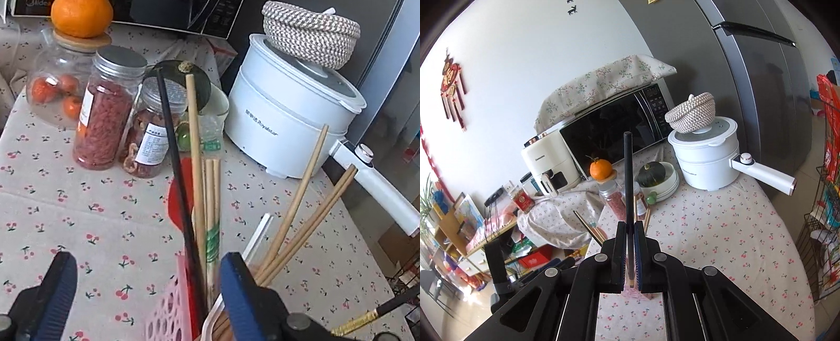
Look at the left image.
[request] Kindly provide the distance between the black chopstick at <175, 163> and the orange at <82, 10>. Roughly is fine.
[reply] 28 centimetres.
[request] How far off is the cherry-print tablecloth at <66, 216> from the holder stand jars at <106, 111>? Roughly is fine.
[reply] 12 centimetres.
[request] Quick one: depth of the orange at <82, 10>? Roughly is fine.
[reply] 34 centimetres.
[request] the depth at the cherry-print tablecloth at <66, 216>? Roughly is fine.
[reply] 32 centimetres.
